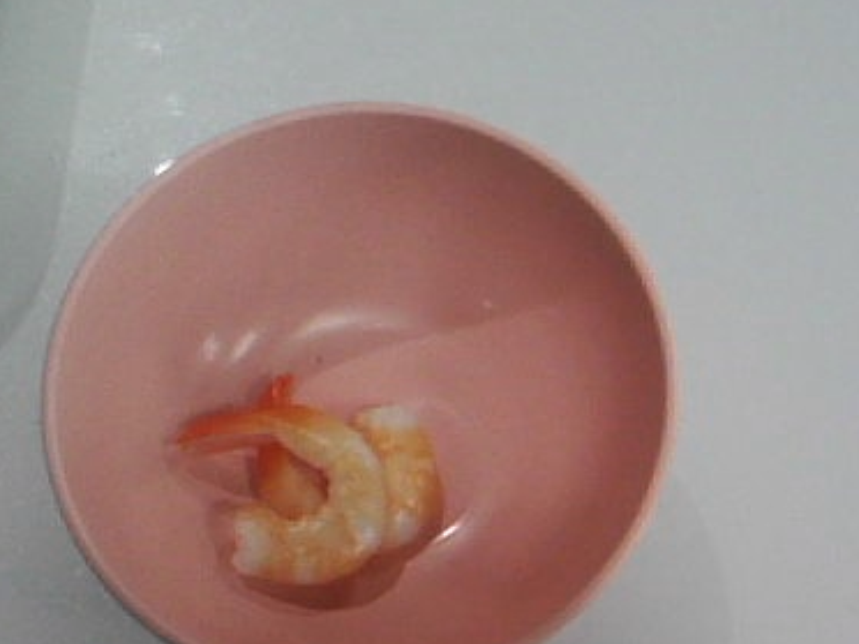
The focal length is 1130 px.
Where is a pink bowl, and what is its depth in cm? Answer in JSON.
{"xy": [386, 252], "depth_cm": 29.4}
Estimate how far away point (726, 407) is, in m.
0.307
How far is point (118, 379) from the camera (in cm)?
26.2
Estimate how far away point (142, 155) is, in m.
0.330
